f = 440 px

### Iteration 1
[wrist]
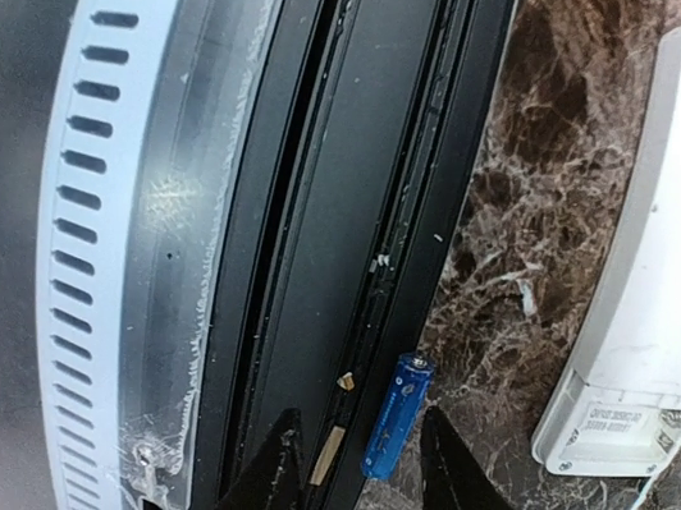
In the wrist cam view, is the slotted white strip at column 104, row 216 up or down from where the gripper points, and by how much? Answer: 0.034 m up.

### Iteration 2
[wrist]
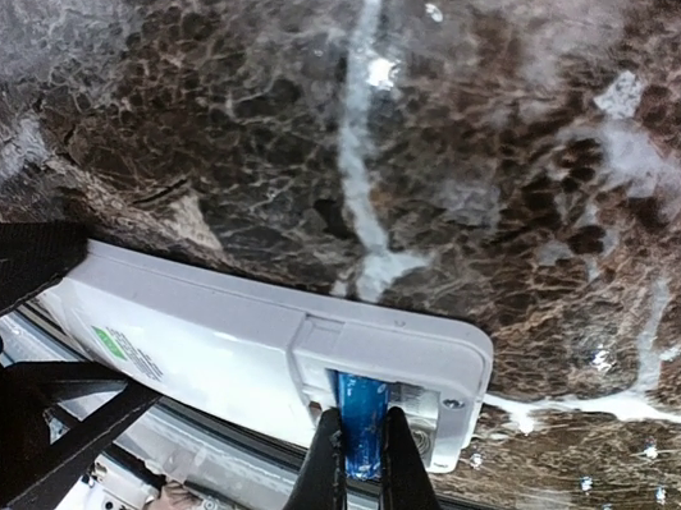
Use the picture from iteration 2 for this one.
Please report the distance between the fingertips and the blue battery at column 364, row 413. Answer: 0.016 m.
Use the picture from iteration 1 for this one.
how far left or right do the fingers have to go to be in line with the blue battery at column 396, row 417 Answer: 0.009 m to the right.
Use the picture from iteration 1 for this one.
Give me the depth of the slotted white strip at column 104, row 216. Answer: 0.115 m.
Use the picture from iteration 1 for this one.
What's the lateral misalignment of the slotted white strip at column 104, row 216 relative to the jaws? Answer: 0.076 m to the left.
